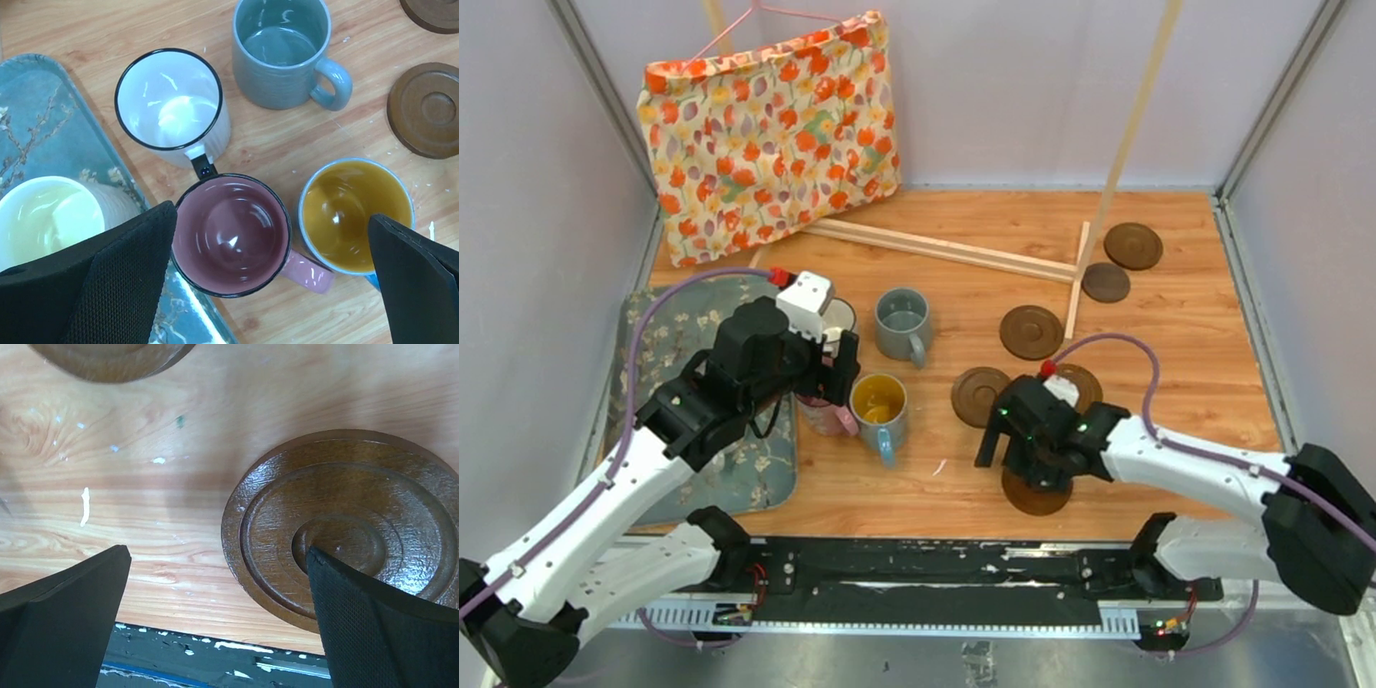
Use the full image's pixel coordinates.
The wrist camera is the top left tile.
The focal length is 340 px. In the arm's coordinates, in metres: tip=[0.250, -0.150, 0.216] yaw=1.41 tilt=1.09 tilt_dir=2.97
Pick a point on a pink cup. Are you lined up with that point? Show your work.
Pink cup: at (231, 234)
Where the gripper would land if lowered straight down: (270, 233)
Error right in the picture ≈ -0.039 m
Error up in the picture ≈ -0.001 m
Picture right, in the arm's axes = (cos(yaw), sin(yaw)) = (cos(1.41), sin(1.41)) = (0.160, 0.987)
Picture up, in the arm's axes = (-sin(yaw), cos(yaw)) = (-0.987, 0.160)
Move = error right × picture right + error up × picture up = -0.039 × (0.160, 0.987) + (-0.001) × (-0.987, 0.160) = (-0.005, -0.039) m
Target = tip + move = (0.250, -0.150) + (-0.005, -0.039) = (0.245, -0.189) m
Distance to move = √((-0.005)² + (-0.039)²) = 0.039 m
Lined up (within 0.02 m)? 0.039 ≥ 0.02, so no
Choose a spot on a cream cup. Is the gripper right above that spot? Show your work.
Cream cup: at (43, 218)
Where the gripper would land if lowered straight down: (270, 233)
Error right in the picture ≈ -0.210 m
Error up in the picture ≈ 0.008 m
Picture right, in the arm's axes = (cos(yaw), sin(yaw)) = (cos(1.41), sin(1.41)) = (0.160, 0.987)
Picture up, in the arm's axes = (-sin(yaw), cos(yaw)) = (-0.987, 0.160)
Move = error right × picture right + error up × picture up = -0.210 × (0.160, 0.987) + 0.008 × (-0.987, 0.160) = (-0.041, -0.206) m
Target = tip + move = (0.250, -0.150) + (-0.041, -0.206) = (0.209, -0.356) m
Distance to move = √((-0.041)² + (-0.206)²) = 0.210 m
Lined up (within 0.02 m)? 0.210 ≥ 0.02, so no
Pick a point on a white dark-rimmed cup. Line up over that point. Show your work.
White dark-rimmed cup: at (171, 101)
Where the gripper would land if lowered straight down: (270, 233)
Error right in the picture ≈ -0.099 m
Error up in the picture ≈ 0.125 m
Picture right, in the arm's axes = (cos(yaw), sin(yaw)) = (cos(1.41), sin(1.41)) = (0.160, 0.987)
Picture up, in the arm's axes = (-sin(yaw), cos(yaw)) = (-0.987, 0.160)
Move = error right × picture right + error up × picture up = -0.099 × (0.160, 0.987) + 0.125 × (-0.987, 0.160) = (-0.139, -0.078) m
Target = tip + move = (0.250, -0.150) + (-0.139, -0.078) = (0.111, -0.228) m
Distance to move = √((-0.139)² + (-0.078)²) = 0.159 m
Already lined up (within 0.02 m)? 0.159 ≥ 0.02, so no
